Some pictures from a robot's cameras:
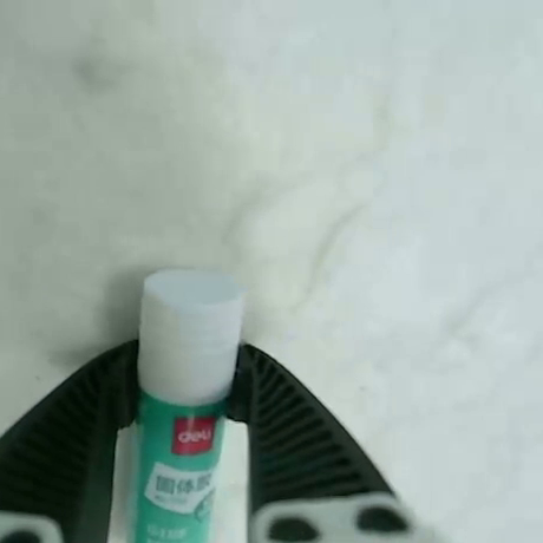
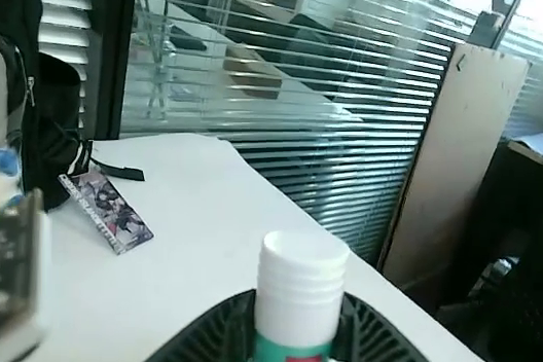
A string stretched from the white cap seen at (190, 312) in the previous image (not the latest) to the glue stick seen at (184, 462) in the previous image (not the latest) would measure 0.036m.
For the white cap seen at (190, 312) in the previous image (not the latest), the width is 0.023m.
